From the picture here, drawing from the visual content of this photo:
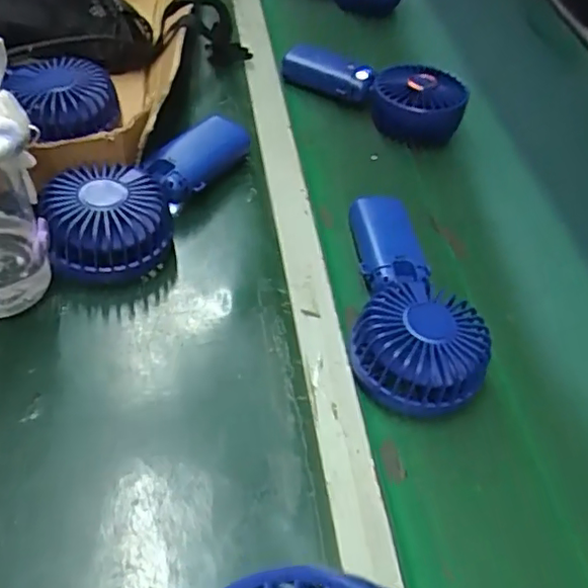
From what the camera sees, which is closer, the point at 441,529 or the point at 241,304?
the point at 441,529

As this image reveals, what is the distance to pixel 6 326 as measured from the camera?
1.297 ft

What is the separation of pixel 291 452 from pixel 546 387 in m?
0.198

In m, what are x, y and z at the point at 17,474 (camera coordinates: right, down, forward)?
(-0.149, 0.097, 0.333)

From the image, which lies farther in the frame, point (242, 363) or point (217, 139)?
point (217, 139)

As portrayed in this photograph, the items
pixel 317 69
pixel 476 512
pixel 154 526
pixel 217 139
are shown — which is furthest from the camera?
pixel 317 69

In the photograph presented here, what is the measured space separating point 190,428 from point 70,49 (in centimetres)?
33.9

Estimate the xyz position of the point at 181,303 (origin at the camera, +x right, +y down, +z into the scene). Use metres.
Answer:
(-0.076, 0.006, 0.419)

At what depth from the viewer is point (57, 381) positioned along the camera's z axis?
1.221ft

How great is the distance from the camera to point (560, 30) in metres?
0.969

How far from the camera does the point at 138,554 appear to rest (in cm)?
31.4

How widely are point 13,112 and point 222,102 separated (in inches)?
9.90

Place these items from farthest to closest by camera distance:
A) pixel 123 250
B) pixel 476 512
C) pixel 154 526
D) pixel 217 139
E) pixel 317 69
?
1. pixel 317 69
2. pixel 217 139
3. pixel 123 250
4. pixel 476 512
5. pixel 154 526

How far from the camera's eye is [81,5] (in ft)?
1.774

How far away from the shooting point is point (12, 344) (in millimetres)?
389

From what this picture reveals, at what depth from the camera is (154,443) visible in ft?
1.167

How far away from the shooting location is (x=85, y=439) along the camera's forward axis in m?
0.352

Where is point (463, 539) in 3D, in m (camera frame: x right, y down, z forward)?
(0.096, 0.140, 0.351)

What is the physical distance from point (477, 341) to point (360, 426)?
0.300 ft

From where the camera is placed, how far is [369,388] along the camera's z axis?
39.3cm

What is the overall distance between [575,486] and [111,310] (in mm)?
320

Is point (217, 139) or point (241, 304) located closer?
point (241, 304)

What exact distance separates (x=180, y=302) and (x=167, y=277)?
0.028 metres
